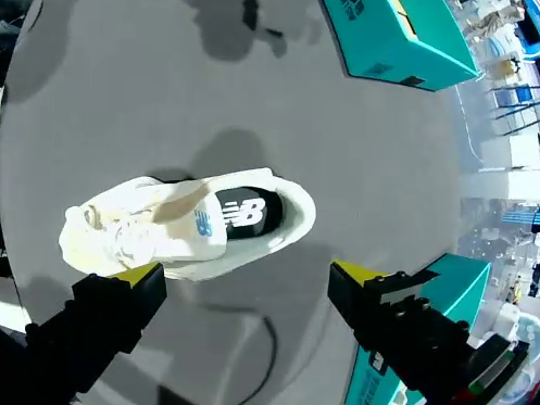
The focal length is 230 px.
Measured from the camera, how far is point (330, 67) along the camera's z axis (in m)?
0.320

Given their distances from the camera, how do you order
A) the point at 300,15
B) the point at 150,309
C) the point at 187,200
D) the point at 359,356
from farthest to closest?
the point at 359,356 → the point at 300,15 → the point at 187,200 → the point at 150,309

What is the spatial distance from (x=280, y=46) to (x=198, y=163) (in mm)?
220

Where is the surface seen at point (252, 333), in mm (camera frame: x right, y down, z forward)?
(-21, 202, 312)

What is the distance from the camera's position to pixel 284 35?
11.55 inches

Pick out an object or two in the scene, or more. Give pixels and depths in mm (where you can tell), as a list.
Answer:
- sneaker [189,227]: 193 mm
- dark cable [274,349]

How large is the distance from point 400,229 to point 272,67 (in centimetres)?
35.8

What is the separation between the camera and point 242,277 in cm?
30.0

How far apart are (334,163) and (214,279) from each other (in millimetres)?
235

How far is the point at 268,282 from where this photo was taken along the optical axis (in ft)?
1.024

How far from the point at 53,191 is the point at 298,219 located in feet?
1.047

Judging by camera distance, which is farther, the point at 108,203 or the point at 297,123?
the point at 297,123

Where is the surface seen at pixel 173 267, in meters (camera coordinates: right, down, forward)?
(-0.087, 0.061, 0.192)

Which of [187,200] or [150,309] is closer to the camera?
[150,309]

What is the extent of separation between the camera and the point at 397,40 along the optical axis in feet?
0.700

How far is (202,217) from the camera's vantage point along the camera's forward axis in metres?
0.195

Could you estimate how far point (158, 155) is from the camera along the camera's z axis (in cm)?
25.6

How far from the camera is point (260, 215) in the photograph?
26.0cm
